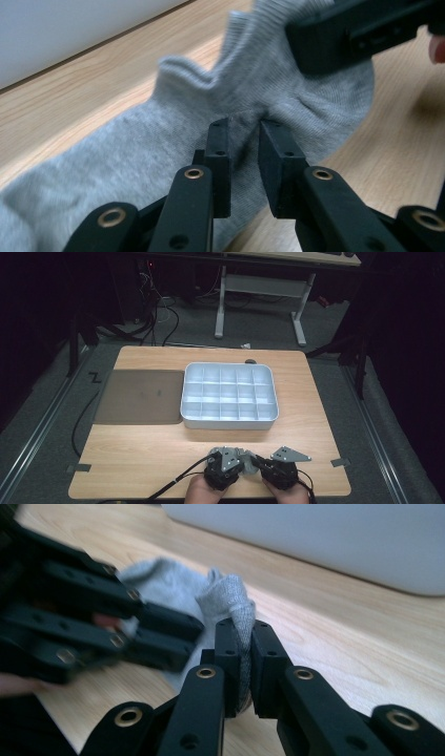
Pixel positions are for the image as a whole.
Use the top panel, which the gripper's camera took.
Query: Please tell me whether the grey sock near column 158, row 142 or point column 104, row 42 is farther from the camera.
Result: point column 104, row 42
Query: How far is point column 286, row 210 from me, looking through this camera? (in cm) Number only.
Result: 6.8
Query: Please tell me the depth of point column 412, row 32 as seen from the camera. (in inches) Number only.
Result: 3.0
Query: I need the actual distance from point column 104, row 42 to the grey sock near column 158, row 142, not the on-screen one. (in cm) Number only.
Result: 10.2
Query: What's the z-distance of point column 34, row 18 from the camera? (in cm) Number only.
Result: 11.3
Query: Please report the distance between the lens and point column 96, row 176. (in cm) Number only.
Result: 8.7
